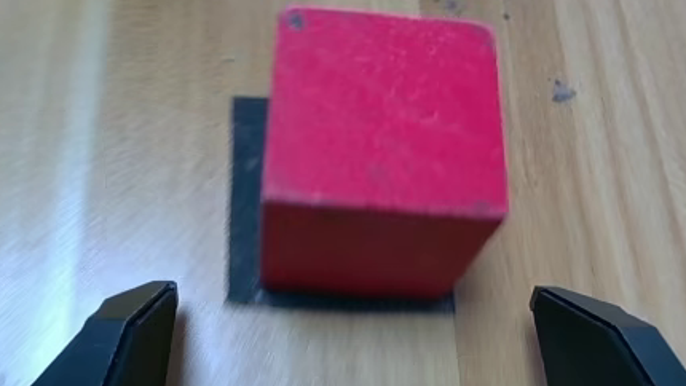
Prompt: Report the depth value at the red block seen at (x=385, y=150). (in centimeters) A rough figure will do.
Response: 11cm

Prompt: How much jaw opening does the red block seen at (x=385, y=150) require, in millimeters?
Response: 41mm

